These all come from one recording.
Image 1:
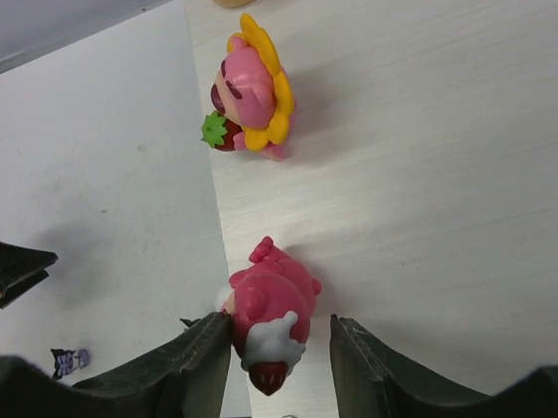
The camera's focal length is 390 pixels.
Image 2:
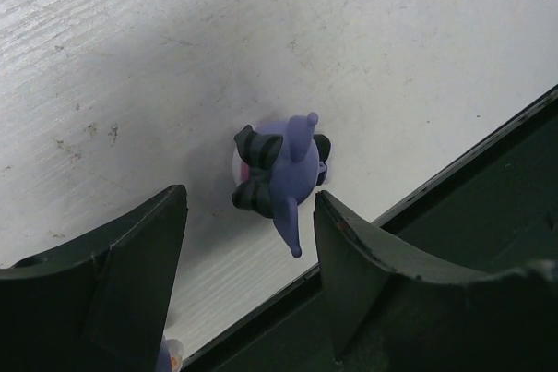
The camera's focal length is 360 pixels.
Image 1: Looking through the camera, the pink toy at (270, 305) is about 13 cm away.
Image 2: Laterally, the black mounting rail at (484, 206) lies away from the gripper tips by 15 cm to the right.
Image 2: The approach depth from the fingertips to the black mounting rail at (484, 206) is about 4 cm.
